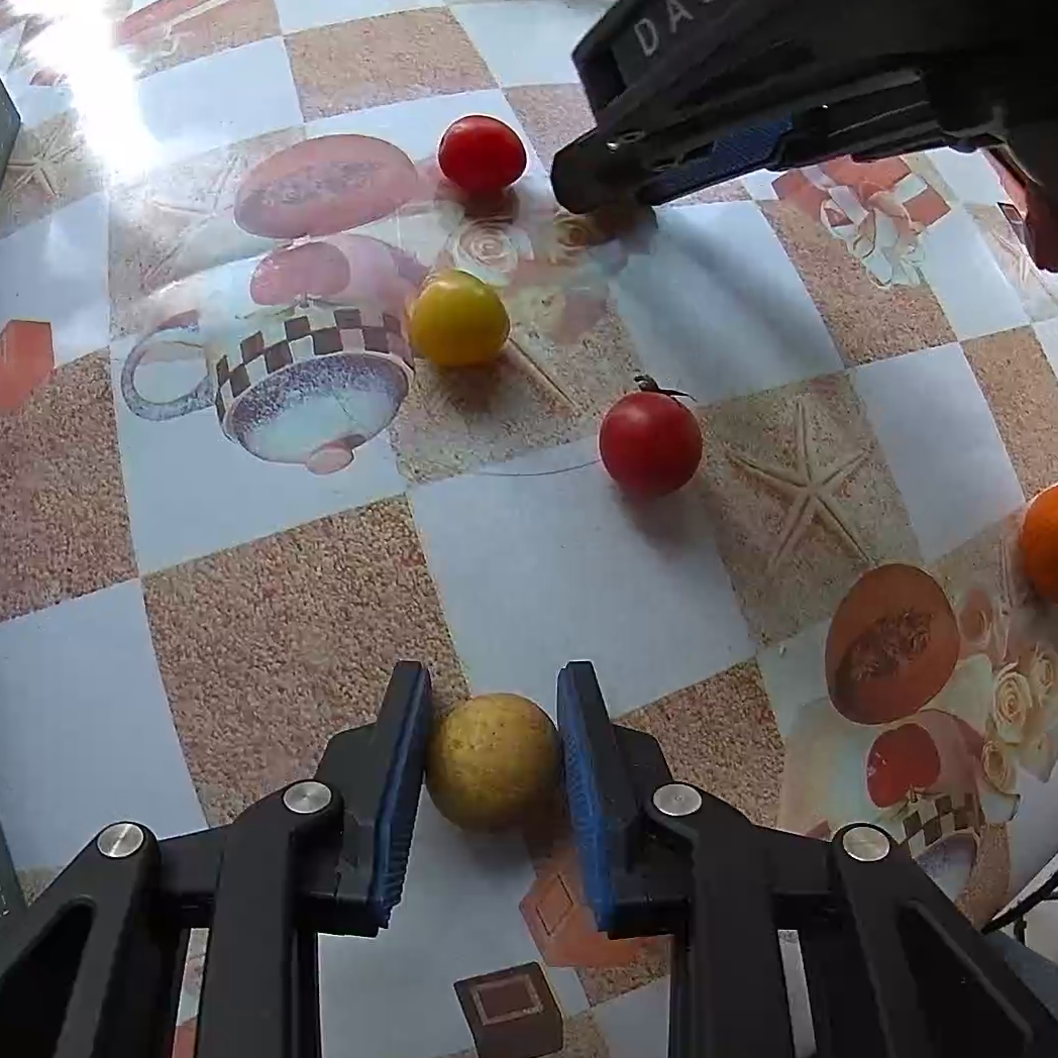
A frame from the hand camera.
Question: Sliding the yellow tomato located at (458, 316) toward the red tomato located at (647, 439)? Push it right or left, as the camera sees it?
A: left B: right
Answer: B

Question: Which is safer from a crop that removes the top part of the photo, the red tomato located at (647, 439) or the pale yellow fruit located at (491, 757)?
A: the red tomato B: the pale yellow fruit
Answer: B

